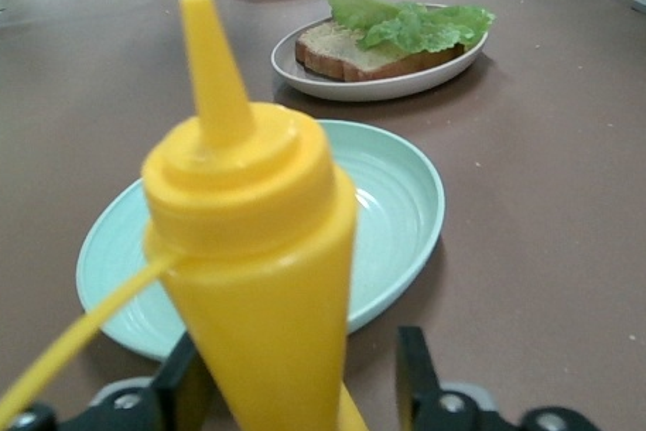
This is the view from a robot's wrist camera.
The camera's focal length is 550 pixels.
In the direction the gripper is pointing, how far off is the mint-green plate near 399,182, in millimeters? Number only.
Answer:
167
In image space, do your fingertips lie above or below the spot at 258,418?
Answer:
above
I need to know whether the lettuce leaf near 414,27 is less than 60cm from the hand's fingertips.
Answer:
yes
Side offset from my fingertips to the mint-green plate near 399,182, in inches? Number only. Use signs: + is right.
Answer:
1.8
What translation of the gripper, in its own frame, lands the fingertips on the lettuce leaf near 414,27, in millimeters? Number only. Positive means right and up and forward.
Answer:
[74, 131, 321]
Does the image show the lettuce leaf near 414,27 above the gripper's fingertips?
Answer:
yes
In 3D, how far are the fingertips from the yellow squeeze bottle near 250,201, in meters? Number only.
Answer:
0.089
